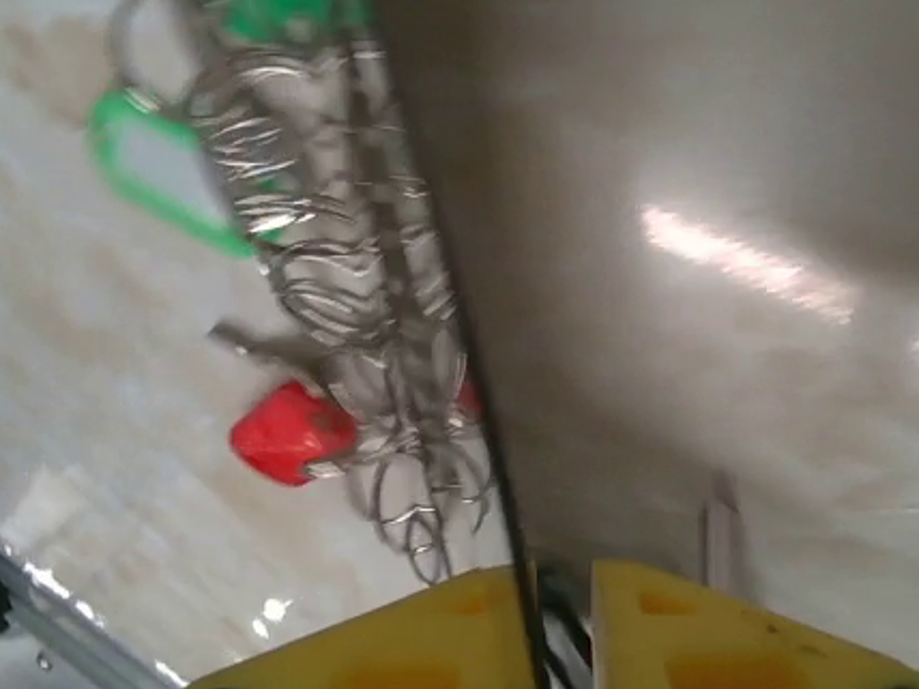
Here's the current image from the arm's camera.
What left-right shift would put the TCP in line with the keys at pixel column 286, row 434?
Options: left: 6.2 cm | right: 6.2 cm
=> left: 6.2 cm
How far is it, along the gripper's heading, from the fingertips to the keys at pixel column 286, row 434?
Options: 5.7 cm | 13.7 cm | 8.9 cm | 21.2 cm
=> 8.9 cm
